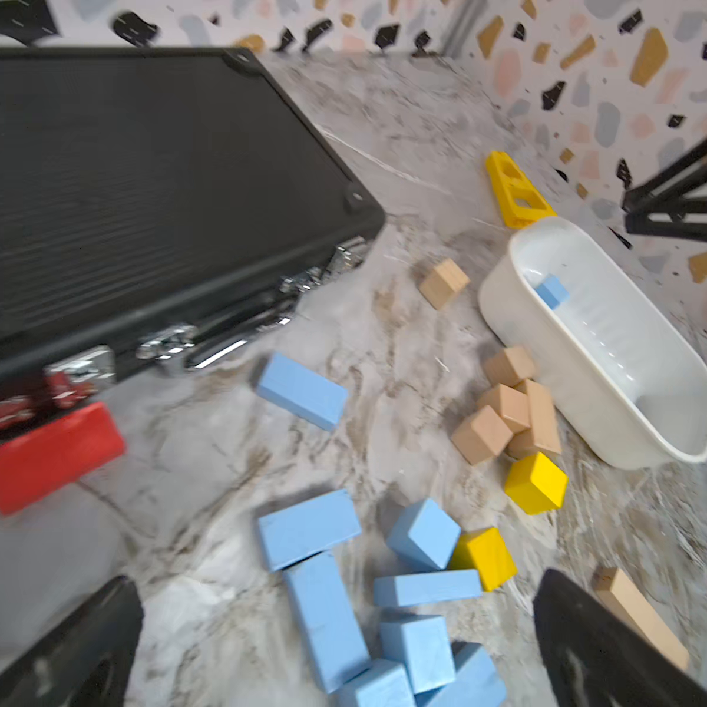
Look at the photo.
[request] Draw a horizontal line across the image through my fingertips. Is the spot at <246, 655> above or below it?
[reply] Below.
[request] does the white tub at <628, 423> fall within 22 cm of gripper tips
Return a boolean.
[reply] False
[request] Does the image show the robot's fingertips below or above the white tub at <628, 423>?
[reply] Below.
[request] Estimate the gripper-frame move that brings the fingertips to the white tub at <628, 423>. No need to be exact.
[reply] Right by 0.25 m, down by 0.10 m, forward by 0.22 m.
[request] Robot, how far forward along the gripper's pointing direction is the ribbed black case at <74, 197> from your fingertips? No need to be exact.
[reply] 0.17 m.
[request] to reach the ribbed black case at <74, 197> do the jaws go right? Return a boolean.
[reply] False
